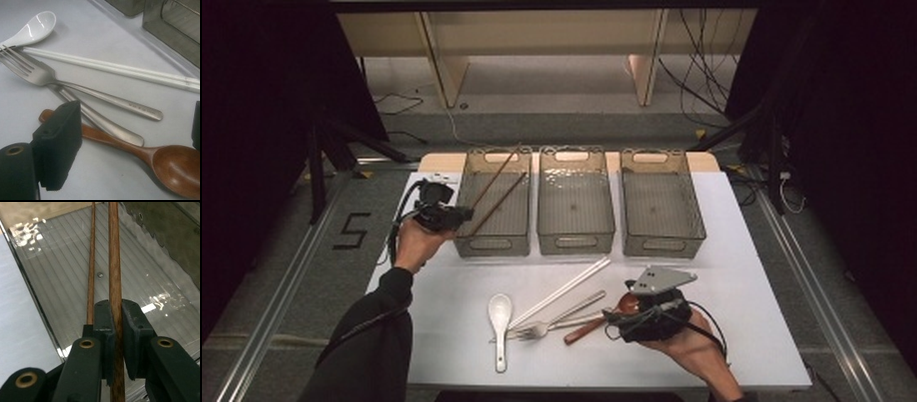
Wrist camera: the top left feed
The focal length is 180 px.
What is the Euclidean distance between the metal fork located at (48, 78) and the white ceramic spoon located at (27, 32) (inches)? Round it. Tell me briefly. About 4 inches apart.
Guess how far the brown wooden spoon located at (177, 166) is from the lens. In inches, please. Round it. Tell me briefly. Roughly 6 inches from the viewpoint.
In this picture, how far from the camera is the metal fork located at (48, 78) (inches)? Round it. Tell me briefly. The depth is 9 inches.
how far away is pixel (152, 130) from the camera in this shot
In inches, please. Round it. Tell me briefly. Pixel (152, 130) sits about 7 inches away.
